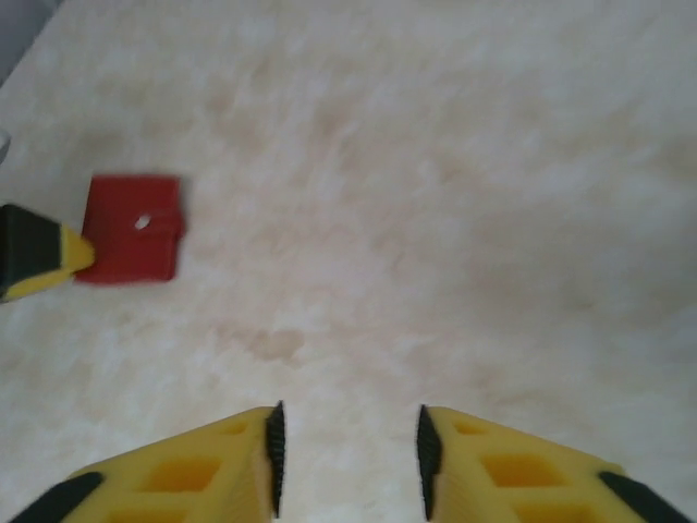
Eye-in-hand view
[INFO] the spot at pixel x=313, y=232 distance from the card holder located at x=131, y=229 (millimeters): 164
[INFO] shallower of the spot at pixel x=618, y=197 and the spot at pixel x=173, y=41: spot at pixel x=618, y=197
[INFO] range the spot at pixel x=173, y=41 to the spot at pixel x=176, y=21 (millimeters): 37
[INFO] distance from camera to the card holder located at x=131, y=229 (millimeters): 378
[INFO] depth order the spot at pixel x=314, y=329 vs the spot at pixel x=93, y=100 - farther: spot at pixel x=93, y=100
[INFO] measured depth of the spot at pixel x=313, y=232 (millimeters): 360
